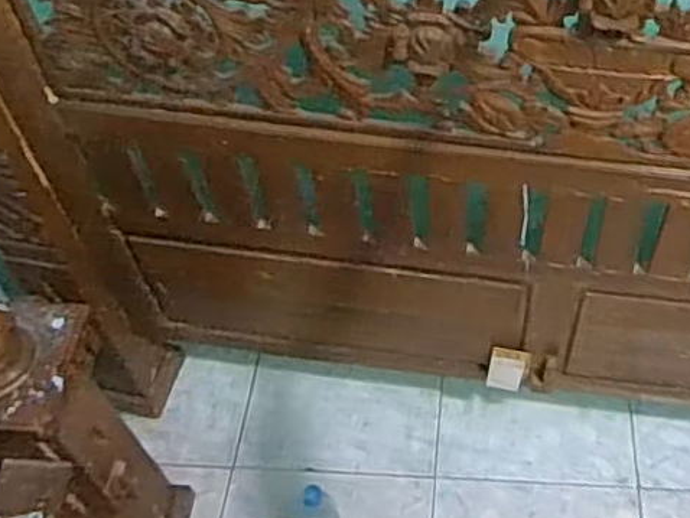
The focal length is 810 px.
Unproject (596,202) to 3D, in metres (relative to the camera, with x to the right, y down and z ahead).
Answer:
(0.337, -0.075, 1.049)

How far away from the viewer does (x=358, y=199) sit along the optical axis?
3.780 ft

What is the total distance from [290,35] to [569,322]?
63.5cm

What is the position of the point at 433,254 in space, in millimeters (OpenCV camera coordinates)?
(134, -7, 1206)

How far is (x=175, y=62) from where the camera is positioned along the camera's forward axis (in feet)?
3.279

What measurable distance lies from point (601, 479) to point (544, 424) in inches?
5.82

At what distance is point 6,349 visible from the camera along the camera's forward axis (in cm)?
107.0

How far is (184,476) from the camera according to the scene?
5.561 feet

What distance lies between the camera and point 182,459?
175.6cm

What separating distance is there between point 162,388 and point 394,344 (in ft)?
1.549

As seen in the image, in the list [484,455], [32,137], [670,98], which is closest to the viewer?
[670,98]

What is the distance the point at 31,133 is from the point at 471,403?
3.110ft

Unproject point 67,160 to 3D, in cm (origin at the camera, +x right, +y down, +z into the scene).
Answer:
(-40.3, -14.8, 127.4)

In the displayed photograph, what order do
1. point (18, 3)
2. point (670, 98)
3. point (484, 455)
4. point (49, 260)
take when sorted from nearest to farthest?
point (670, 98) < point (18, 3) < point (49, 260) < point (484, 455)

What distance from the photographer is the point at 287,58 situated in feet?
3.141

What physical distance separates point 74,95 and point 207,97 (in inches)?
7.00

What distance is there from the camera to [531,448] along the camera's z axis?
5.146ft

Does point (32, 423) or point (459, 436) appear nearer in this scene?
point (32, 423)

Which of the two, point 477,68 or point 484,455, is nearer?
point 477,68

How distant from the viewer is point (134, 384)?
166.9 centimetres

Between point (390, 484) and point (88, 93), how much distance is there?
3.065ft

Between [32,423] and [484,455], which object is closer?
[32,423]

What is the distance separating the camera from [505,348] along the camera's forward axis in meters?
1.377
